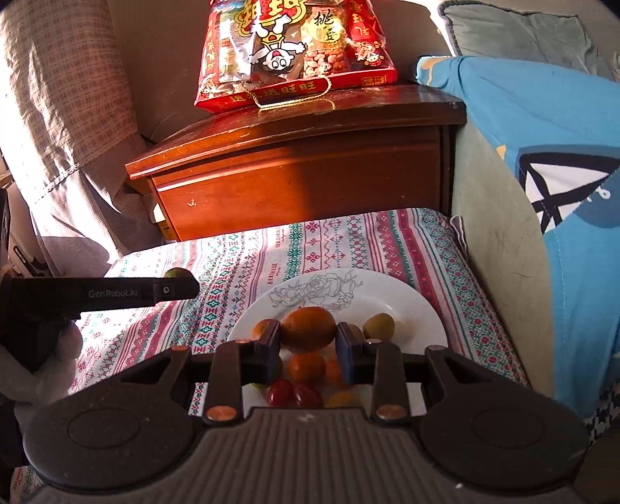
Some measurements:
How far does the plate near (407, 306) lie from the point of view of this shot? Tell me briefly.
Roughly 10.5 in.
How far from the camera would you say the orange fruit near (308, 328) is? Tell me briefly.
Roughly 5.2 in.
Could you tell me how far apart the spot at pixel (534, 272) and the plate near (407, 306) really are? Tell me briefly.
approx 5.0 in
